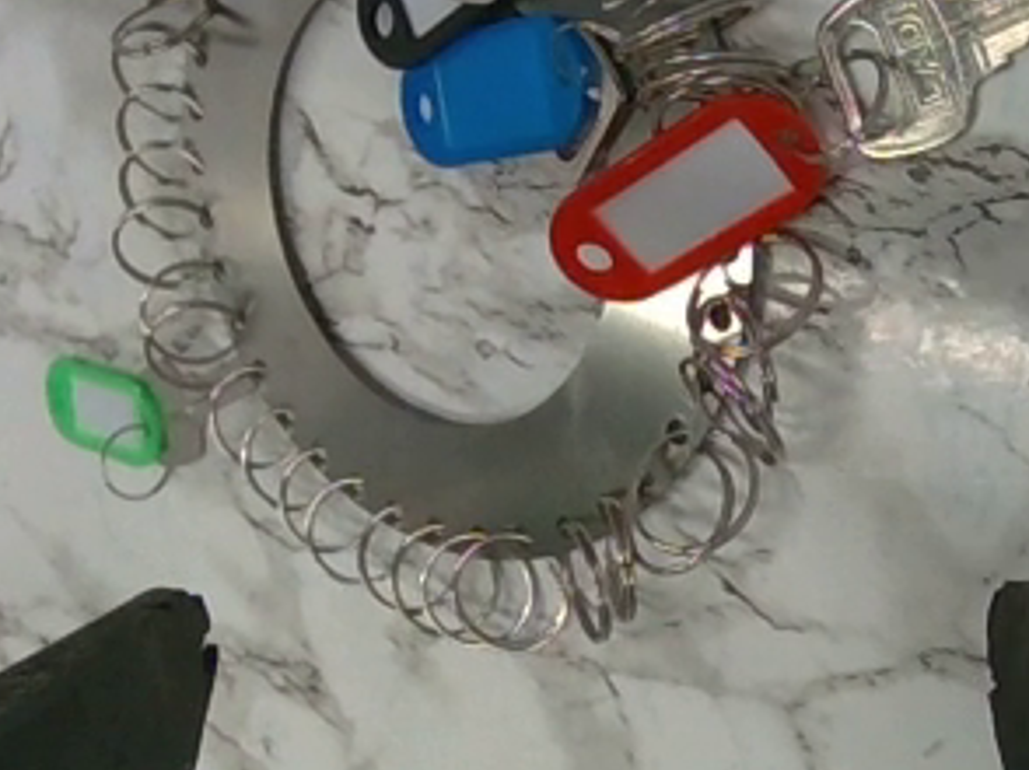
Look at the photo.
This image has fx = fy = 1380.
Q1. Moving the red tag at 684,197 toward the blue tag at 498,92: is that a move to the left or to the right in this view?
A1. left

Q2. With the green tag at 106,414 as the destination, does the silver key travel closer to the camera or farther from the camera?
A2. farther

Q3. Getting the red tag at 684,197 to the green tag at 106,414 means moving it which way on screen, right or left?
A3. left

